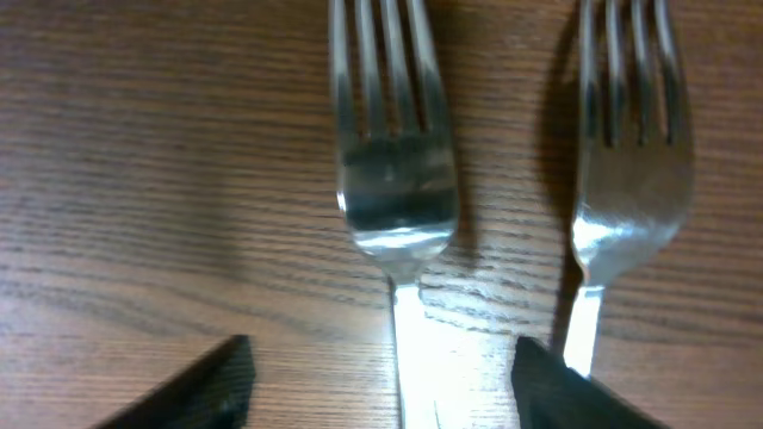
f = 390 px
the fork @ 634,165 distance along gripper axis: 1.6cm
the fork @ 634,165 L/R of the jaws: Right
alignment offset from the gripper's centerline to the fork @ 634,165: Right by 6.1cm, then up by 4.4cm
